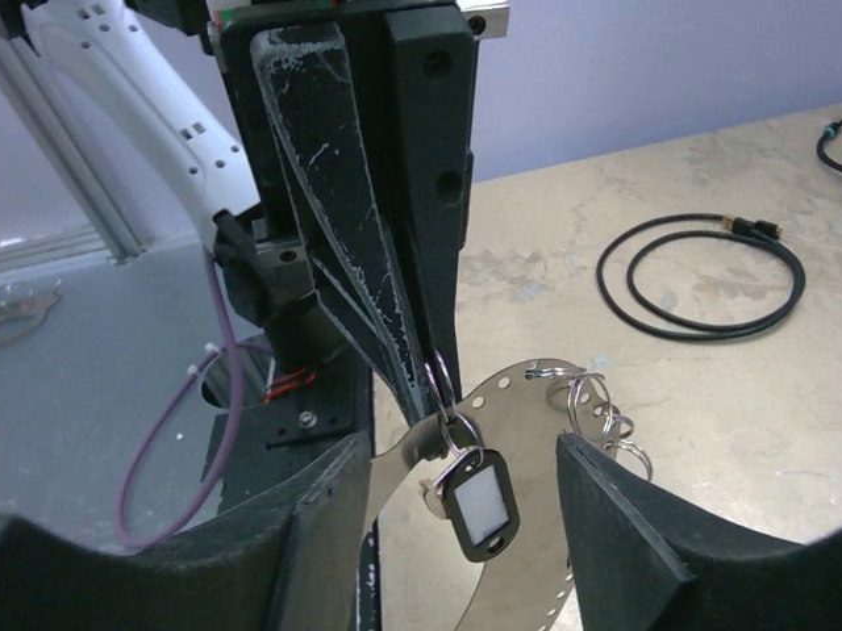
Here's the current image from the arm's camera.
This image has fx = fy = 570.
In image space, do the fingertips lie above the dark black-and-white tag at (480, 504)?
Yes

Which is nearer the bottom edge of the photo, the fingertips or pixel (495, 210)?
The fingertips

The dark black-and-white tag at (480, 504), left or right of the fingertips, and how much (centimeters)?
Right 0.5 cm

